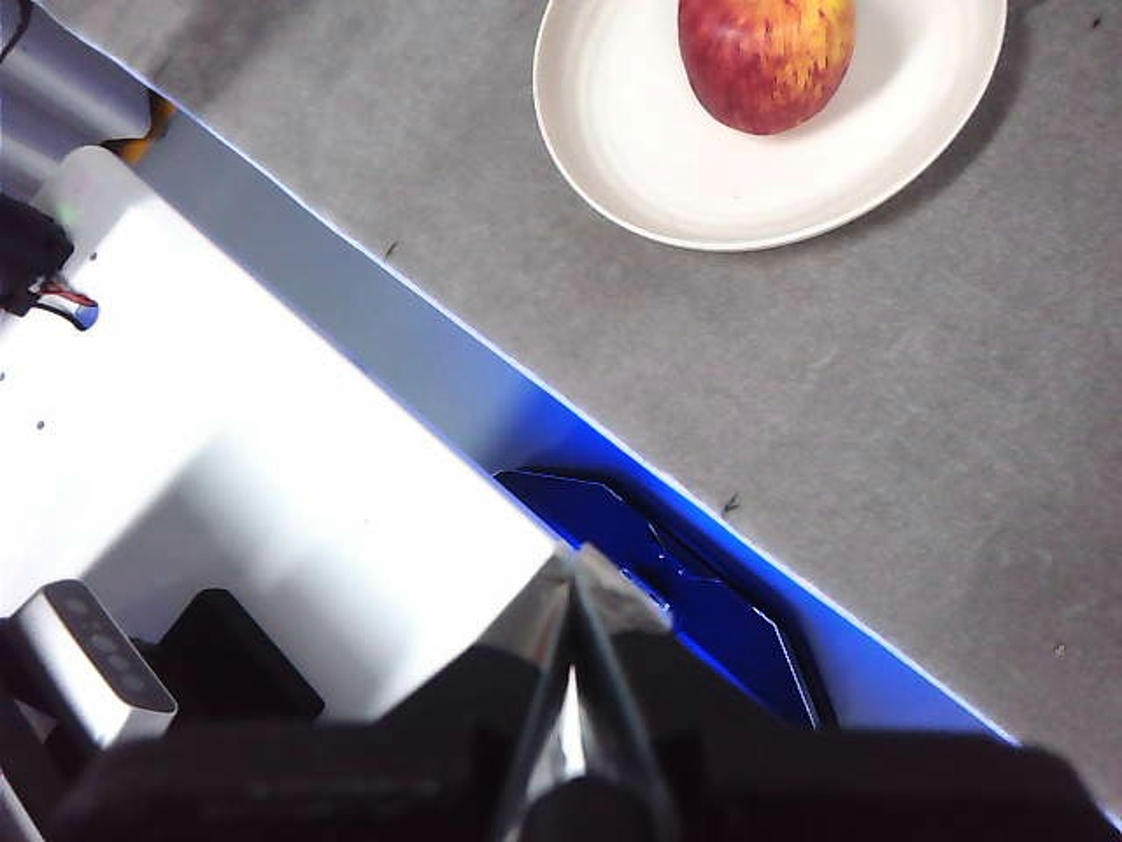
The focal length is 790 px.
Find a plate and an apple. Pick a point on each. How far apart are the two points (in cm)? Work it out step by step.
Plate: pixel (649, 142), depth ≈ 37.4 cm
Apple: pixel (766, 58), depth ≈ 30.1 cm
Gap in the image plane ≈ 3.8 cm
Depth gap = 37.4 - 30.1 = 7.3 cm
Total distance = √(gap in the image plane² + depth gap²) = √(3.8² + 7.3²) = 8.2 cm
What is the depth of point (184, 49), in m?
0.49
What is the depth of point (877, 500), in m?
0.31
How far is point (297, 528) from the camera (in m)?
0.39
